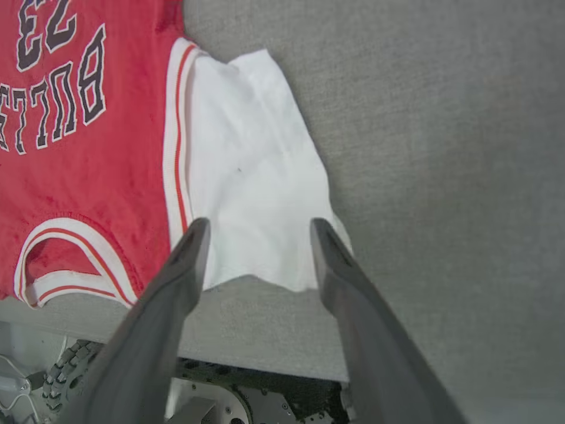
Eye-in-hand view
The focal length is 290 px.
**Question:** What's the range from the camera to the point at column 13, row 58?
A. 14.8 cm B. 23.6 cm
**Answer:** B

**Question:** What's the distance to the point at column 363, row 310 from the camera position?
A. 3.8 cm B. 2.0 cm C. 7.4 cm D. 14.4 cm
**Answer:** C

**Question:** Compute the depth of the point at column 16, row 165 in camera coordinates.
A. 23.7 cm B. 38.4 cm
**Answer:** A

**Question:** What depth does the camera see the point at column 79, row 170 at?
A. 20.9 cm B. 33.9 cm
**Answer:** A

